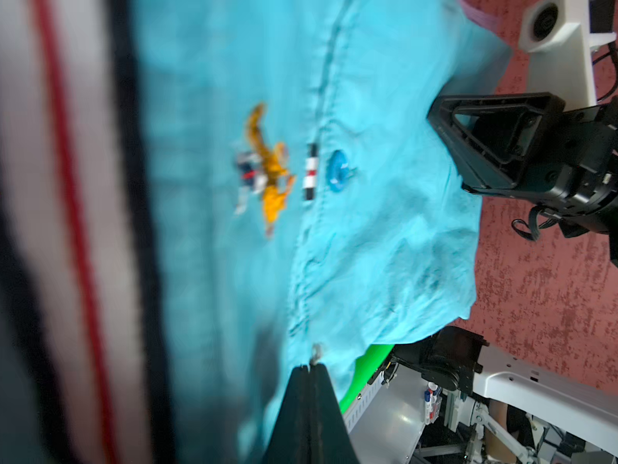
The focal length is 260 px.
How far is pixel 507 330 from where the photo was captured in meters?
0.667

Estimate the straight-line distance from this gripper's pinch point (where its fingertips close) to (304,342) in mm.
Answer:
26

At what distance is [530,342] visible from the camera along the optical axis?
639mm

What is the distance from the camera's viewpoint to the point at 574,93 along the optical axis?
7.51 inches

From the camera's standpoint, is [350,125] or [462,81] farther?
[462,81]

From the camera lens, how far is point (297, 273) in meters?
0.107

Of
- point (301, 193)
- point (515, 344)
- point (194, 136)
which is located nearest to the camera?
point (194, 136)

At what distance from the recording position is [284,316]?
0.337 feet

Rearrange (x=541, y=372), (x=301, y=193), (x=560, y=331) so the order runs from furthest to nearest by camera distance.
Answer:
1. (x=560, y=331)
2. (x=541, y=372)
3. (x=301, y=193)

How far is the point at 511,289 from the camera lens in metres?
0.636

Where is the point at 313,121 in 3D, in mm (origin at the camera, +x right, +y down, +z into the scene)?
(2, -34, 84)

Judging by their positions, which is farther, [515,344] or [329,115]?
[515,344]

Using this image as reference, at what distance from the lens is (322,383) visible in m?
0.082

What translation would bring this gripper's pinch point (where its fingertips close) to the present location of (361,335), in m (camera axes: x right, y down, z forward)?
(0.032, 0.010, 0.065)

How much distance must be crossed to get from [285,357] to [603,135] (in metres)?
0.232

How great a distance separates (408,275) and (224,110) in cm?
17.6

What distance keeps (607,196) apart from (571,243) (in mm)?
465

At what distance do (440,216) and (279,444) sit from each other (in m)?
0.215

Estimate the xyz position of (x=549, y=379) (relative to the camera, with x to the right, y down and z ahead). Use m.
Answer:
(0.333, 0.190, 0.359)

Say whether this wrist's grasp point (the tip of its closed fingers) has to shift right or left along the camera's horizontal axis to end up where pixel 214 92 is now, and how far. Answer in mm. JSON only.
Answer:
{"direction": "left", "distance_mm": 18}

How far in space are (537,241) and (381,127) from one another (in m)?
0.665

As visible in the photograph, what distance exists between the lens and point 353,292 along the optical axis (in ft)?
0.486

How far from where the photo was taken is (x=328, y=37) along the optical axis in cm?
7.3

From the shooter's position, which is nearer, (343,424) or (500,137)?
(343,424)

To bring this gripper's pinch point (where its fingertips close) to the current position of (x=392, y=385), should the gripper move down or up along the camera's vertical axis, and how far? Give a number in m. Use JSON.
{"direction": "down", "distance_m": 0.264}

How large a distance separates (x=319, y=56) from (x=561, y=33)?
0.232 m

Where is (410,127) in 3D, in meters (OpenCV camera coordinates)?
(0.060, -0.058, 0.154)
